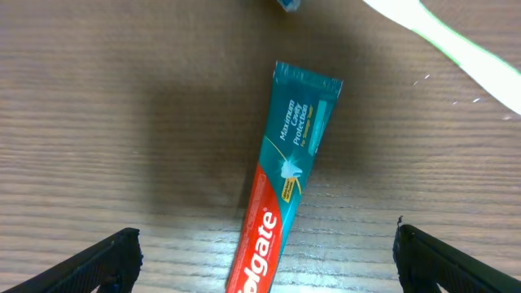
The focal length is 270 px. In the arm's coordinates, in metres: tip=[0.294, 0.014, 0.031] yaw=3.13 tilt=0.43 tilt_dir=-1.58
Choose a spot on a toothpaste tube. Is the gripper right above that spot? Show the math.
Toothpaste tube: at (304, 92)
Spot straight below the gripper: (261, 217)
Gap right in the image ≈ 0.020 m
Gap up in the image ≈ 0.060 m
Image right, in the arm's axes = (cos(yaw), sin(yaw)) = (cos(3.13), sin(3.13)) = (-1.000, 0.012)
Image up, in the arm's axes = (-sin(yaw), cos(yaw)) = (-0.012, -1.000)
Move = gap right × image right + gap up × image up = 0.020 × (-1.000, 0.012) + 0.060 × (-0.012, -1.000) = (-0.021, -0.060) m
New position = tip + move = (0.294, 0.014) + (-0.021, -0.060) = (0.273, -0.046) m
Distance to move = √((-0.021)² + (-0.060)²) = 0.064 m
Lined up (within 0.02 m)? 0.064 ≥ 0.02, so no
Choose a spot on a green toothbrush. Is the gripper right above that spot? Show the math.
Green toothbrush: at (491, 72)
Spot straight below the gripper: (261, 217)
Gap right in the image ≈ 0.113 m
Gap up in the image ≈ 0.071 m
Image right, in the arm's axes = (cos(yaw), sin(yaw)) = (cos(3.13), sin(3.13)) = (-1.000, 0.012)
Image up, in the arm's axes = (-sin(yaw), cos(yaw)) = (-0.012, -1.000)
Move = gap right × image right + gap up × image up = 0.113 × (-1.000, 0.012) + 0.071 × (-0.012, -1.000) = (-0.114, -0.070) m
New position = tip + move = (0.294, 0.014) + (-0.114, -0.070) = (0.180, -0.056) m
Distance to move = √((-0.114)² + (-0.070)²) = 0.134 m
Lined up (within 0.02 m)? 0.134 ≥ 0.02, so no
